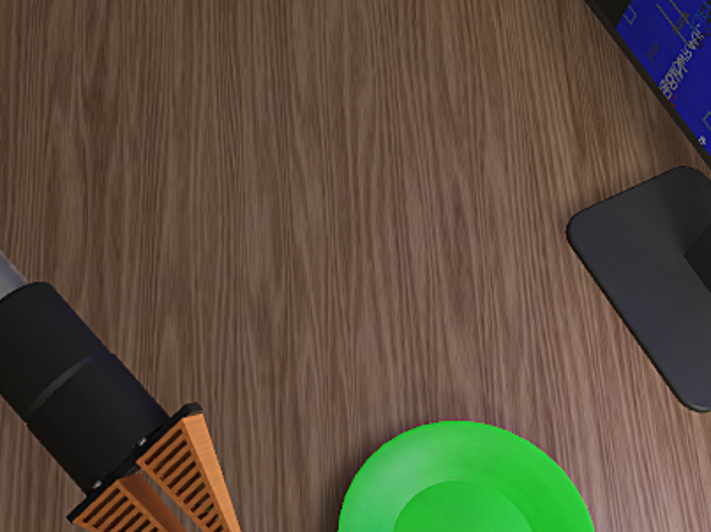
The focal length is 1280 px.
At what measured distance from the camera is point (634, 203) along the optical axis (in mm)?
1196

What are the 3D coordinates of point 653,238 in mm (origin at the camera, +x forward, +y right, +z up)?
(1181, 277, 25)

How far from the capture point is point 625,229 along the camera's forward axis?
1180mm

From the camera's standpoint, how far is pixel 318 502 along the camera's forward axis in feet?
3.301

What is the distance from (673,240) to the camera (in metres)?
1.184

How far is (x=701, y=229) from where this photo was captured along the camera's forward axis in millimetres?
1196

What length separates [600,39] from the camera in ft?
4.265

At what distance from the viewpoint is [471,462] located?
1.037 meters

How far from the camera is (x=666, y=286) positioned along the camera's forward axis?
1158mm

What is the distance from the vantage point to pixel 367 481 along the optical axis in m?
1.003
